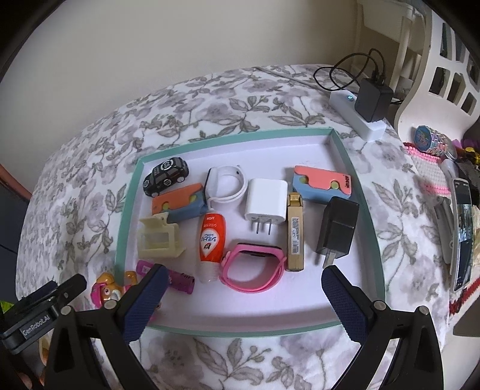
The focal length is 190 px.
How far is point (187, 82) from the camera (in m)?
0.402
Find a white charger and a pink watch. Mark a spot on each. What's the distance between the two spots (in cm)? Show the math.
White charger: pixel (267, 195), depth ≈ 19.0 cm
Pink watch: pixel (262, 251), depth ≈ 17.4 cm
Gap in the image plane ≈ 5.5 cm
Depth gap = 19.0 - 17.4 = 1.6 cm
Straight-line distance = √(gap in the image plane² + depth gap²) = √(5.5² + 1.6²) = 5.7 cm
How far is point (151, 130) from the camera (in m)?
0.323
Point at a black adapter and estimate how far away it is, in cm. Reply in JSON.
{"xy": [374, 99], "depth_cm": 17.9}
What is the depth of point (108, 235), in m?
0.239
